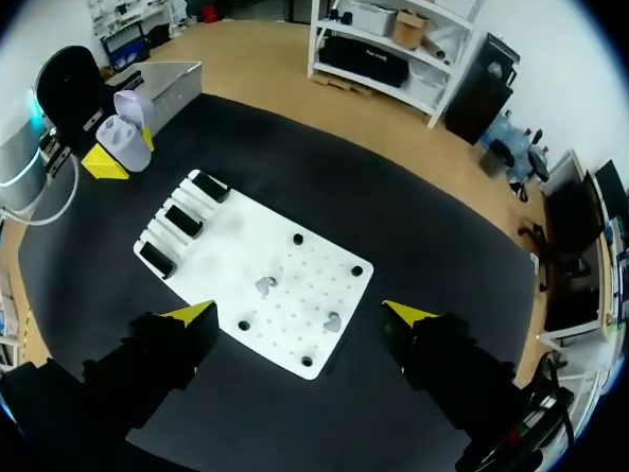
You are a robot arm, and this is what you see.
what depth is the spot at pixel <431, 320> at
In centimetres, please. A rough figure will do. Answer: ~7 cm.
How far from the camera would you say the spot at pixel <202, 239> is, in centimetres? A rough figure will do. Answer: ~26 cm.
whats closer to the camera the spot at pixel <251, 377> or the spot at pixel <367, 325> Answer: The spot at pixel <251, 377>.
